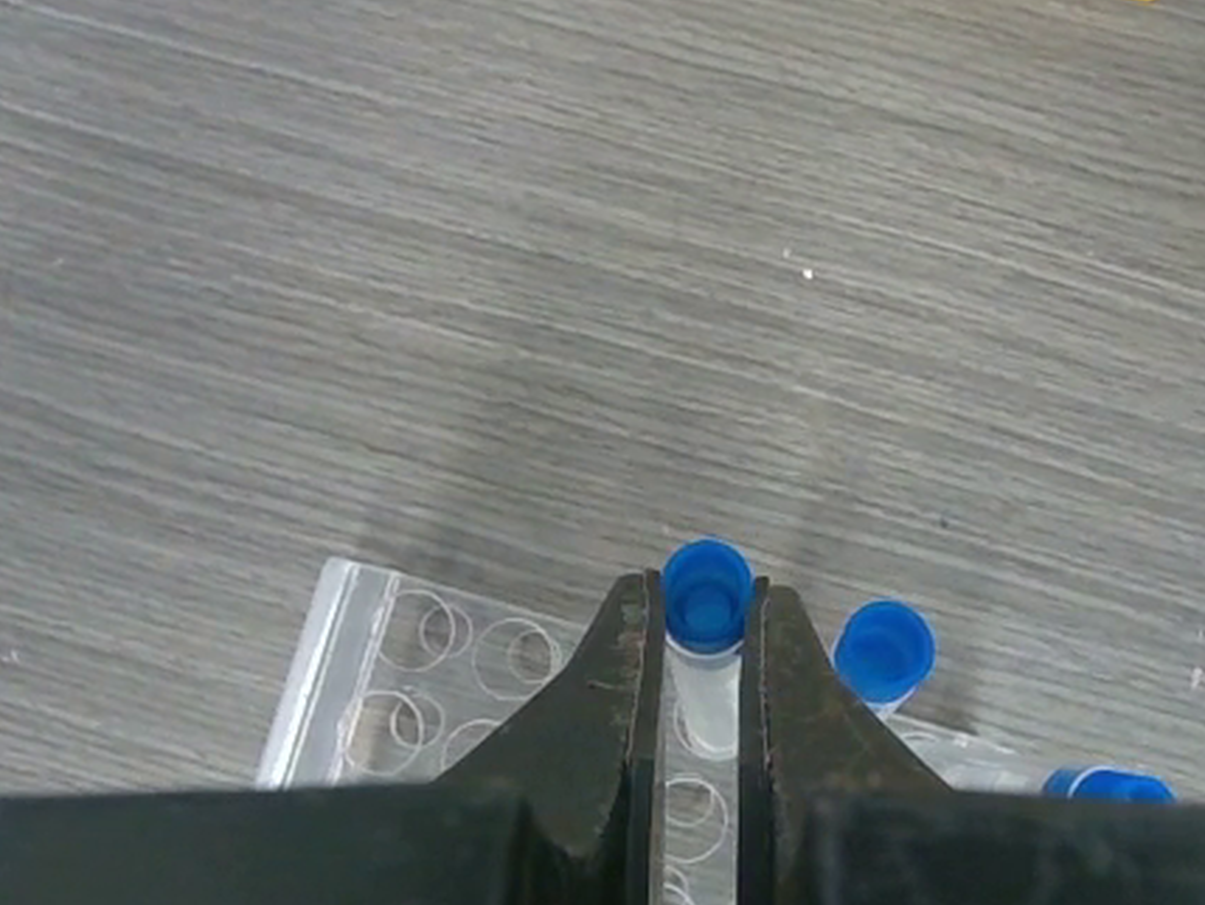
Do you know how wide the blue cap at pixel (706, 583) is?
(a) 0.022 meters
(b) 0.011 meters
b
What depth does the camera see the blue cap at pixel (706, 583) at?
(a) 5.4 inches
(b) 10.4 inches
a
